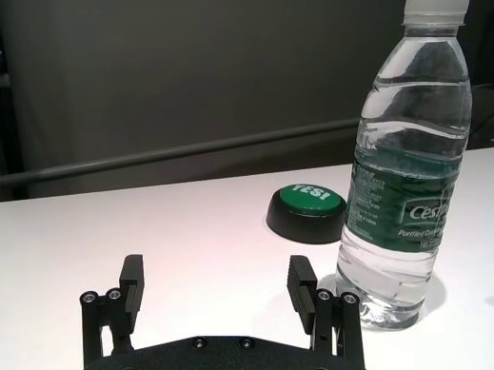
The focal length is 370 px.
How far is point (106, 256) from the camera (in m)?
0.37
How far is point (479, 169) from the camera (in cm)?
55.5
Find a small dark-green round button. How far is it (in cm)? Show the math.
Location: (305, 212)
Edge pixels: (299, 242), (313, 184)
Size in the image = √((313 − 299)² + (242 − 184)²) = 60 px
Physical size ≈ 6.6 cm
Depth = focal length × physical size ÷ size in the image = 370 × 6.6 ÷ 60 = 40.7 cm
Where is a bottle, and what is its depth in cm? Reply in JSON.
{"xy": [412, 136], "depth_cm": 22.1}
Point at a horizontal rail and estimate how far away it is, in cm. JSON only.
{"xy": [59, 172], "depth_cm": 74.0}
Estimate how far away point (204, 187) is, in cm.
51.7
